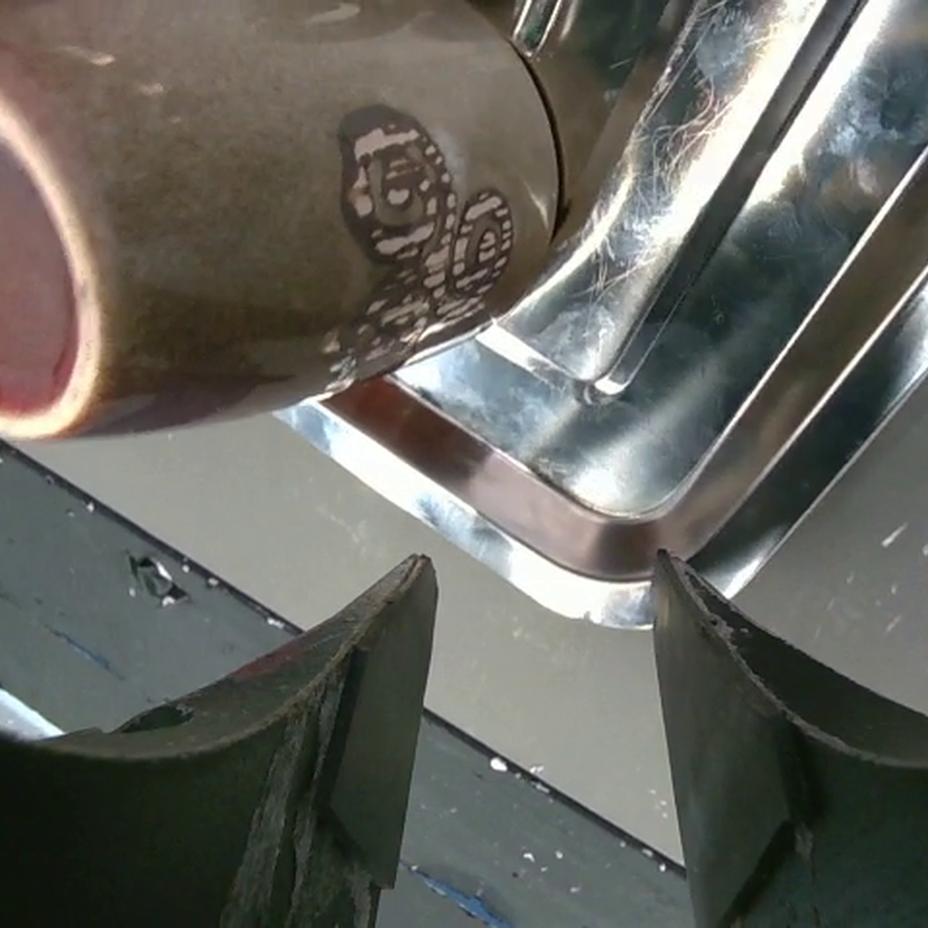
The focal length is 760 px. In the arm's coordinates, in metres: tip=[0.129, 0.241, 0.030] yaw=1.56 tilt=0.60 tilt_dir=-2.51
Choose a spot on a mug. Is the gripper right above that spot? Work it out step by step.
Mug: pixel (225, 207)
Spot straight below the gripper: (570, 540)
Gap right in the image: about -0.012 m
Gap up in the image: about 0.071 m
Image right, in the arm's axes = (cos(yaw), sin(yaw)) = (cos(1.56), sin(1.56)) = (0.011, 1.000)
Image up, in the arm's axes = (-sin(yaw), cos(yaw)) = (-1.000, 0.011)
Move = gap right * image right + gap up * image up = -0.012 * (0.011, 1.000) + 0.071 * (-1.000, 0.011) = (-0.071, -0.011) m
Goal = tip + move = (0.129, 0.241) + (-0.071, -0.011) = (0.058, 0.230) m
Length of the move = sqrt((-0.071)^2 + (-0.011)^2) = 0.072 m
Lined up (within 0.02 m)? 0.072 >= 0.02, so no
